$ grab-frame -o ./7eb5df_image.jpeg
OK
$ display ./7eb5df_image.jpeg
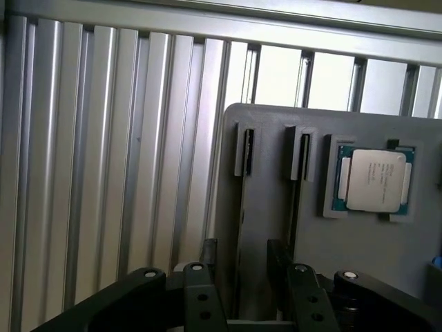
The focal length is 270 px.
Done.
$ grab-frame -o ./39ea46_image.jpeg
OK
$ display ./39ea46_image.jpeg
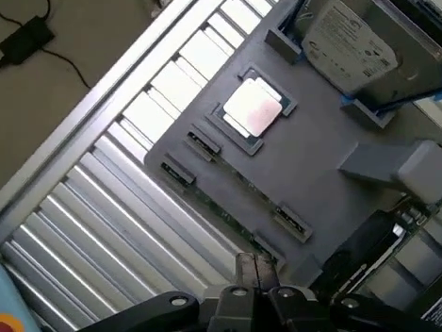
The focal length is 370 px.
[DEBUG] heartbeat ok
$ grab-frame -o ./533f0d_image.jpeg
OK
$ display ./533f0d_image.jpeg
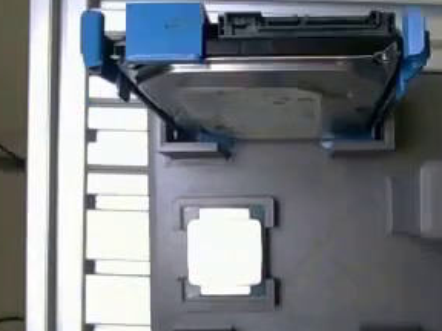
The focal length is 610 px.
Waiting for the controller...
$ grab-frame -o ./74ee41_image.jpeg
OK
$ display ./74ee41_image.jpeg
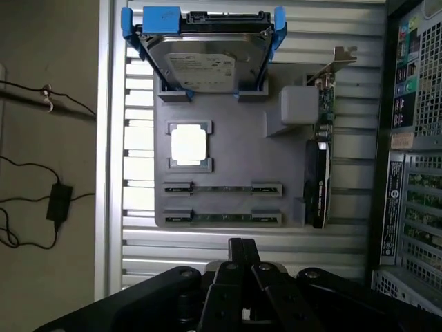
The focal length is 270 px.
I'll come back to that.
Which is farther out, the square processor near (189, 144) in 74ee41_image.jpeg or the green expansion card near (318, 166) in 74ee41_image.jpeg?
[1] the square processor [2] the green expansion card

1

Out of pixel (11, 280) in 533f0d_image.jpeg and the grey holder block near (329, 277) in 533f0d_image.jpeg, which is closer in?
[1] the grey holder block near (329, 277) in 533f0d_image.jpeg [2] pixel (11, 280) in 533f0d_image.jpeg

1

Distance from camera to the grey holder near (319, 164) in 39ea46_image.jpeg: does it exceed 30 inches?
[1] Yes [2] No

2

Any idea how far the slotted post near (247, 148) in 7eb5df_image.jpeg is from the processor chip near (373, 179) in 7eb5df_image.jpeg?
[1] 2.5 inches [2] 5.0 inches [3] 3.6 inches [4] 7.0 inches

3

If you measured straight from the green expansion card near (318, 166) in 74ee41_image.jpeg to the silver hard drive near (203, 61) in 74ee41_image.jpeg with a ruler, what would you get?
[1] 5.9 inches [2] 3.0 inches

1

